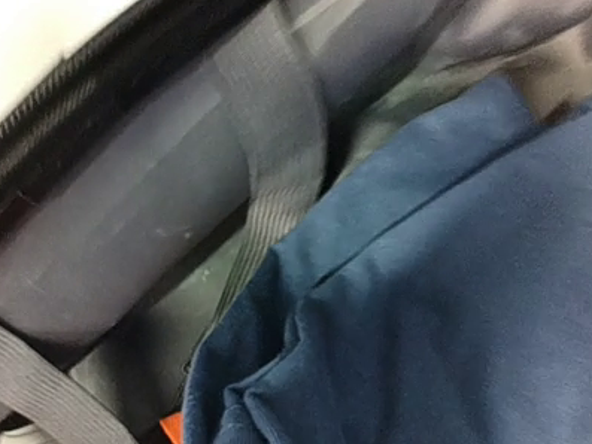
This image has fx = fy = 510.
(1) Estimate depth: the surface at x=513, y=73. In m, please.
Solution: 0.198 m
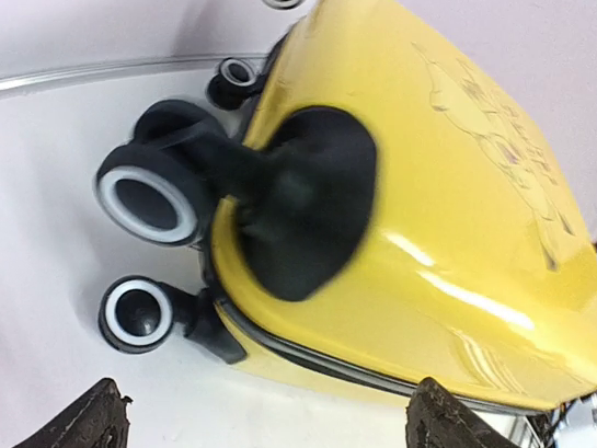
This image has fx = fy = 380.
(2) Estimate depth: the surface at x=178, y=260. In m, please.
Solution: 0.321 m
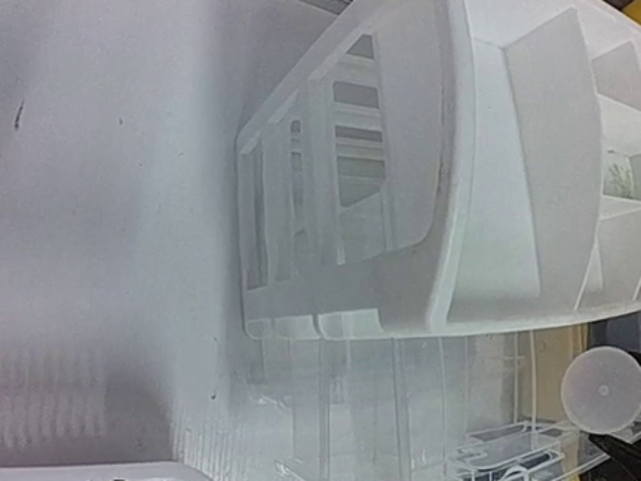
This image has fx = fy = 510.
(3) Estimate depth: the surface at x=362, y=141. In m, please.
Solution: 0.249 m
